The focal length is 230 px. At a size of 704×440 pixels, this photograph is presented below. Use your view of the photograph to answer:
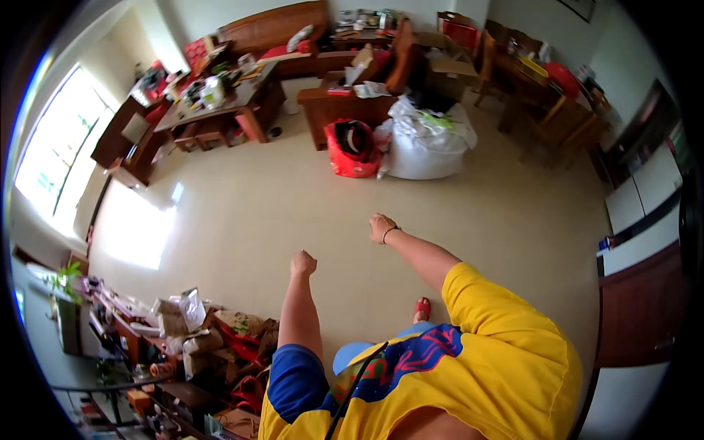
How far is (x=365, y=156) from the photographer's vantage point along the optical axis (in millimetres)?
1447

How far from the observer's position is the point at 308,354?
29.5 centimetres

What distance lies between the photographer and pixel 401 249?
20.61 inches

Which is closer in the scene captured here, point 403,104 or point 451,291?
point 451,291

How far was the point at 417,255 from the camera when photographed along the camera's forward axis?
47.2cm

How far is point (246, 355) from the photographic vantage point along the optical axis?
3.271ft

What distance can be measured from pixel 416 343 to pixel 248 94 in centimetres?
246.9

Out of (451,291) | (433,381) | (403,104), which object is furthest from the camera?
(403,104)

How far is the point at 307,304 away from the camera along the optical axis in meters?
0.430

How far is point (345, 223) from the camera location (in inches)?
63.98

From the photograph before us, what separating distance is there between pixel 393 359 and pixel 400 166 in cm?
131.7

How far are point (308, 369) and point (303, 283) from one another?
0.244m

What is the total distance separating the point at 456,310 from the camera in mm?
304

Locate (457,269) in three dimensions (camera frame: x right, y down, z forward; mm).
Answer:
(174, 78, 343)

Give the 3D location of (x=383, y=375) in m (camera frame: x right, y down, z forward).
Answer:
(0.045, 0.231, 0.284)

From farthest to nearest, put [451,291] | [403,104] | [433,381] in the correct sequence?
[403,104] > [451,291] > [433,381]

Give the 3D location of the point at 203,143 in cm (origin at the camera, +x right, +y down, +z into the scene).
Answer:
(-169.5, -89.7, 198.7)

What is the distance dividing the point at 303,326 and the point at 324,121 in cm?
142.9

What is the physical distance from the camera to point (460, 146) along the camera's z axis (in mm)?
1218

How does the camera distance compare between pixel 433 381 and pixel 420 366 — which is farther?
pixel 420 366

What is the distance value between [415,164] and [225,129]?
187.0 cm

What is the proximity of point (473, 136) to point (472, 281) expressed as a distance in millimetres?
1234
